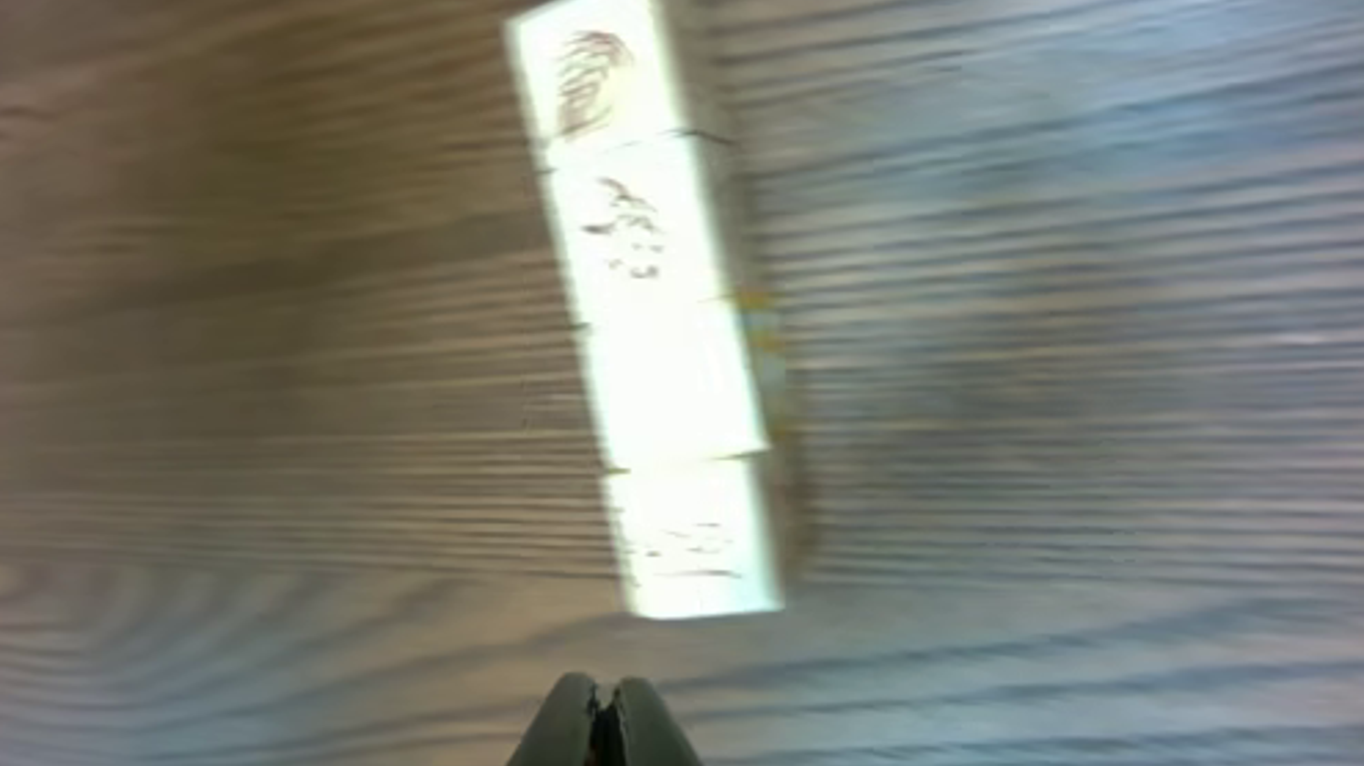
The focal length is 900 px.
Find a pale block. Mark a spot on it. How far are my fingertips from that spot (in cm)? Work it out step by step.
Where the fingertips would meet: pixel (599, 727), depth ~ 9.5 cm
Pale block: pixel (668, 362), depth ~ 17.0 cm
Ahead = object depth - fingertip depth = 17.0 - 9.5 = 7.5 cm
Right of the fingertips ~ 1.3 cm
Down from the fingertips ~ -4.2 cm
Total distance = sqrt(ahead**2 + right**2 + down**2) = sqrt(7.5**2 + 1.3**2 + (-4.2)**2) = 8.7 cm
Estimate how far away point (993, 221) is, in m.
0.170
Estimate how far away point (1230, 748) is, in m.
0.166
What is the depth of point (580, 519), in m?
0.218
